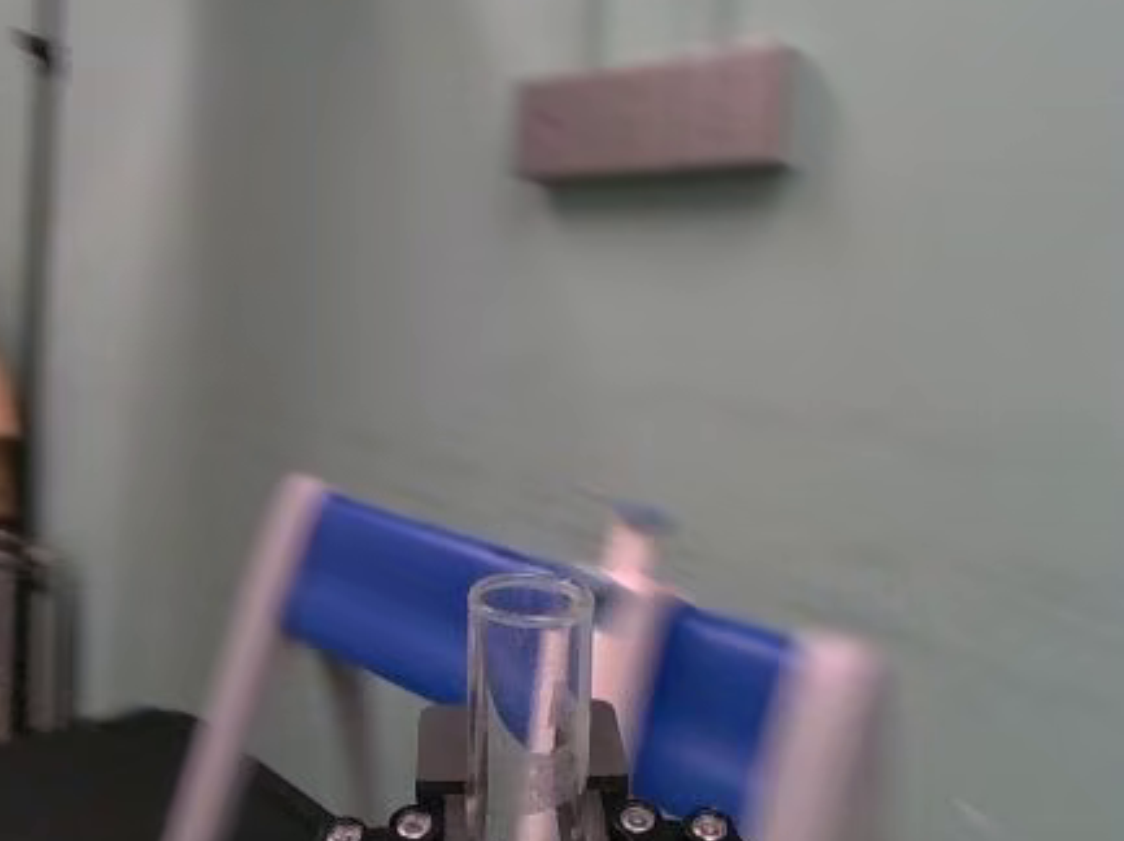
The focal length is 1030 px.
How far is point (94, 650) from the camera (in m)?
1.67
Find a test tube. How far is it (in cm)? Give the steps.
Location: (517, 733)
Edge pixels: (471, 758), (588, 760)
Span in the image = √((588 - 471)² + (760 - 758)²) = 117 px
Real span ≈ 1.7 cm
Distance from the camera = focal length · real span / span in the image = 1030 · 1.7 / 117 = 15.0 cm
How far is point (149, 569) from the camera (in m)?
1.52
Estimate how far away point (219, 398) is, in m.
1.37
